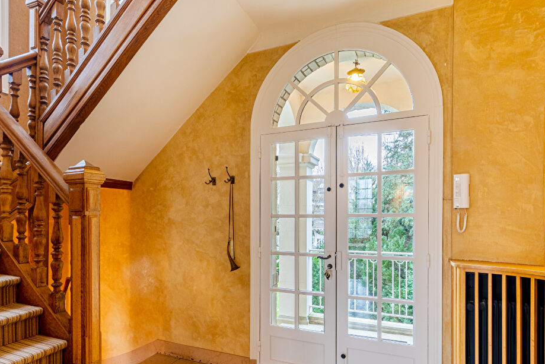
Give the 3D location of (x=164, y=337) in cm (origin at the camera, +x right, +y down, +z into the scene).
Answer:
(-109, 156, 348)

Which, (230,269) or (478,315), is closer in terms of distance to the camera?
(478,315)

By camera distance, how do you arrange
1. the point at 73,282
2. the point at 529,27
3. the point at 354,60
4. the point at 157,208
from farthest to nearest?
1. the point at 157,208
2. the point at 354,60
3. the point at 529,27
4. the point at 73,282

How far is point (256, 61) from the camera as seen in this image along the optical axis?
328 centimetres

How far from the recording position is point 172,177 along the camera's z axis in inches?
140

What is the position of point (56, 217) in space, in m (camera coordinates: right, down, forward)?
(-1.33, 0.23, 2.17)

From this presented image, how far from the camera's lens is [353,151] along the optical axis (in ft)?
9.48

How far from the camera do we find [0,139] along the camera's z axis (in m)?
2.36

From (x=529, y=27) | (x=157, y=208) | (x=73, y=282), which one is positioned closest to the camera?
(x=73, y=282)

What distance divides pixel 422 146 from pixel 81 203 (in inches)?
89.0

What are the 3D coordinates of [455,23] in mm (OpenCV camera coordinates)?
(1229, -1058, 2656)

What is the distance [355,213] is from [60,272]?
2.07 m

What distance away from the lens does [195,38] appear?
2.83 metres

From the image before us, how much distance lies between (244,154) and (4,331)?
211cm

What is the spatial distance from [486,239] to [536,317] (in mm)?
530

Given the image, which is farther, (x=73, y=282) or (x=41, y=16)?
(x=41, y=16)

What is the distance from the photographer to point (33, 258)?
245cm

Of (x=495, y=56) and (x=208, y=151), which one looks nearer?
(x=495, y=56)

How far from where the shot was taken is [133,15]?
247 centimetres

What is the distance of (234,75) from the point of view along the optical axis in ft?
11.0

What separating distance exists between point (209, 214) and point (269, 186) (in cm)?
68

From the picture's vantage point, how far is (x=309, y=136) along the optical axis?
3.02 m

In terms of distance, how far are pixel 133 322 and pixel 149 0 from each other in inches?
116
